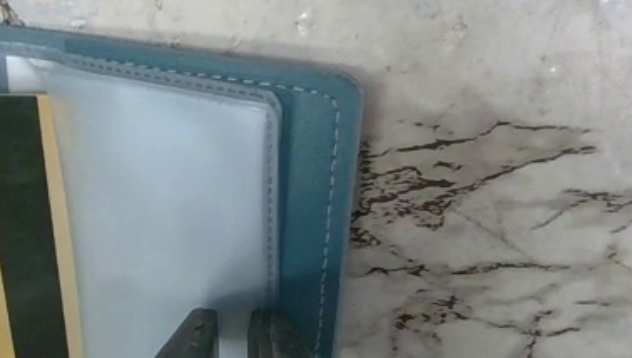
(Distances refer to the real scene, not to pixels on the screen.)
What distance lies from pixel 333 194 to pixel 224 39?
35 mm

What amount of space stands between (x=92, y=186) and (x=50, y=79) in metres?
0.02

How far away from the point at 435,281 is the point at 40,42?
9.0 centimetres

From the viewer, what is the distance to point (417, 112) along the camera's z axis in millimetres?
129

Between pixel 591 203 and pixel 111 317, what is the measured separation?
0.10 metres

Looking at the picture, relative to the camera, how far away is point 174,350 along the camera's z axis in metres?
0.12

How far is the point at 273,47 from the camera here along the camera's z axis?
132 millimetres

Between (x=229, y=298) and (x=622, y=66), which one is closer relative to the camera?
(x=622, y=66)

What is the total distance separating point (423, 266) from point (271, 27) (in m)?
0.05

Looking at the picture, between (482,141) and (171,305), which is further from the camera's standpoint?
(171,305)

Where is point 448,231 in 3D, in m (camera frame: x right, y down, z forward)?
(0.024, 0.010, 0.135)

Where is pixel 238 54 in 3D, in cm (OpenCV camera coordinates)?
(-1.4, -2.2, 13.4)

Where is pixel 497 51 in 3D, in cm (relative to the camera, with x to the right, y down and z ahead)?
(2.9, -2.1, 12.2)

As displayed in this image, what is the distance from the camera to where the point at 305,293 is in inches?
5.73

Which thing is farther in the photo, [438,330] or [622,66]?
[438,330]

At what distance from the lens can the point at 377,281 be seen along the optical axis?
143 mm

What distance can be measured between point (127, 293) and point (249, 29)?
64 millimetres

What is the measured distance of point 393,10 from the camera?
12.4 cm

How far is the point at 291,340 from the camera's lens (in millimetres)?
123

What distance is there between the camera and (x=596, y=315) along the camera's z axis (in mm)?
134

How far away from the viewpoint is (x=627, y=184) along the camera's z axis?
12.4 cm
